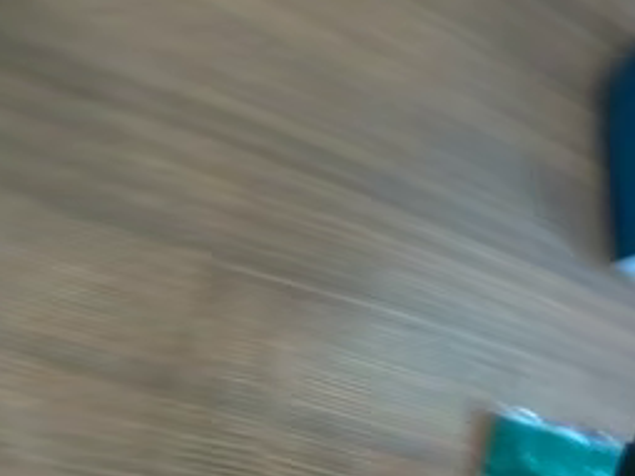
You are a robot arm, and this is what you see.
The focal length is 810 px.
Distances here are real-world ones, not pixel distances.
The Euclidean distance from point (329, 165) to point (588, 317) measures sixteen centimetres.
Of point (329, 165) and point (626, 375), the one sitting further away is point (626, 375).
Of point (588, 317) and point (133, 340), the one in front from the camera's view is point (133, 340).
